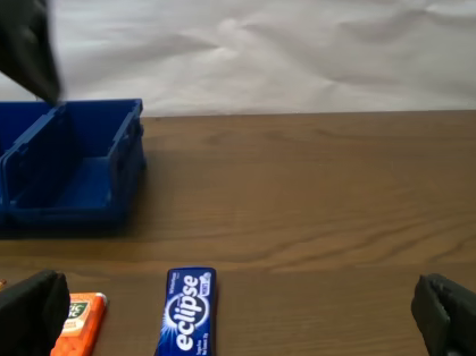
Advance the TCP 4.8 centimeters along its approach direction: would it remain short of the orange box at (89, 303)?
yes

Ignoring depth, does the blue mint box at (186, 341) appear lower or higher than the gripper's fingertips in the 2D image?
lower

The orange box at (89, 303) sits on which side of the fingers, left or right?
left

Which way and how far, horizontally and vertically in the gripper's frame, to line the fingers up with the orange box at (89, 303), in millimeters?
118 millimeters left; 151 millimeters down

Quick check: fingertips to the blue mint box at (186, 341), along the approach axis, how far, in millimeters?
83 millimeters

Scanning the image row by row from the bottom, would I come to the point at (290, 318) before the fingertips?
yes

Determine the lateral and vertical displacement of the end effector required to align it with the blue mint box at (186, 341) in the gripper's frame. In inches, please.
1.6 inches left; 5.8 inches down

